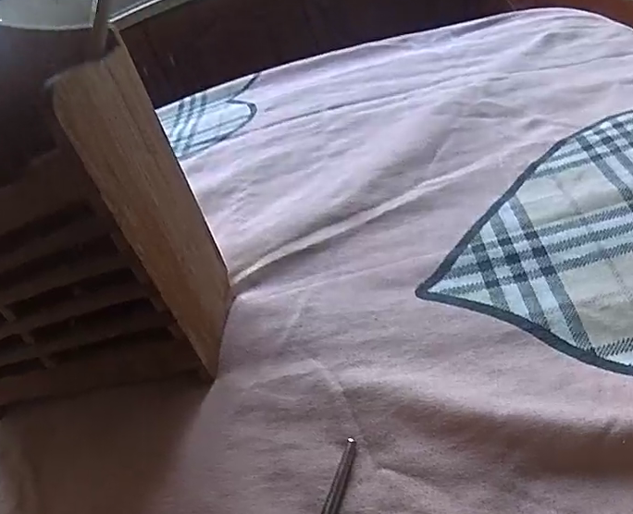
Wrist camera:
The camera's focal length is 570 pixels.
Which of point 539,494 and point 32,385 is at the front, depth-wise?
Point 539,494.
Not the pixel distance, the real one: how far is point 352,60 from point 105,245? A rough figure will do.
About 15 inches.
How far from the camera would you say point 511,58 is? A rough figure will do.
About 16 inches.
Is point 493,6 more remote from the camera than point 352,60? Reply YES or NO.
YES.
How much is the distance from point 539,494 to point 201,316? A rough figure will do.
About 6 inches.
What's the range from the camera to point 105,245? A rough figure will do.
About 8 inches.
Let me check the distance from point 511,58 to point 493,6. A rough figure will do.
About 27 inches.
